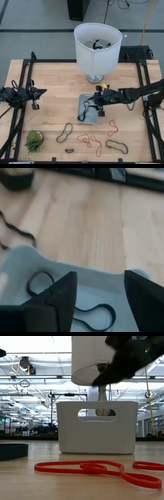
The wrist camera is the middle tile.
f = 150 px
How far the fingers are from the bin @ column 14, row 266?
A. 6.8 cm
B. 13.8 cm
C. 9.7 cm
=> B
